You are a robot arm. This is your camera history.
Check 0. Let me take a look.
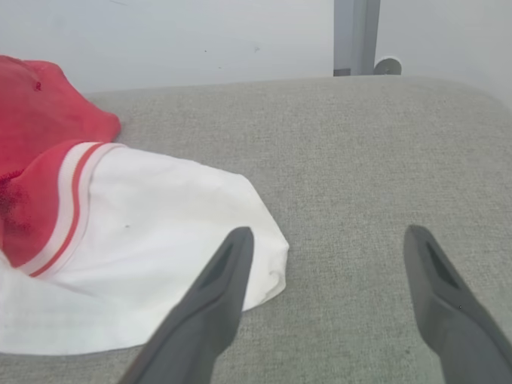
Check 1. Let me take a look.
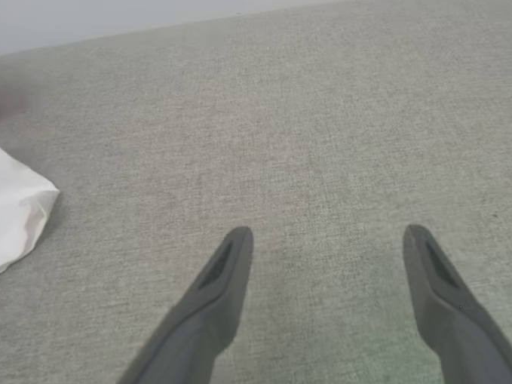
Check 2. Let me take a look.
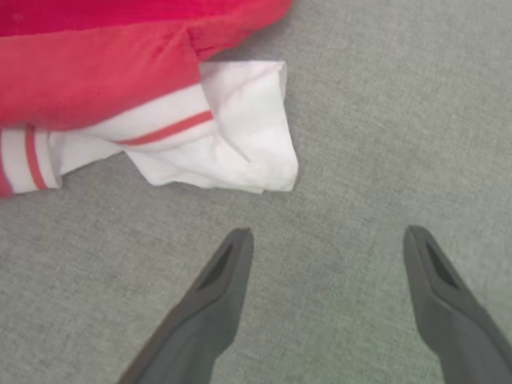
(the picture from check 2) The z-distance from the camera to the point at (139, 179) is 176 millimeters.
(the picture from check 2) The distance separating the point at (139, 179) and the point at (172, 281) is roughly 48 millimeters.
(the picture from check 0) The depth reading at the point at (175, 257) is 183 millimeters.
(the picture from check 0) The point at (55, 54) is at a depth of 484 millimeters.
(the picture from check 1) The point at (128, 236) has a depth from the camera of 179 millimeters.
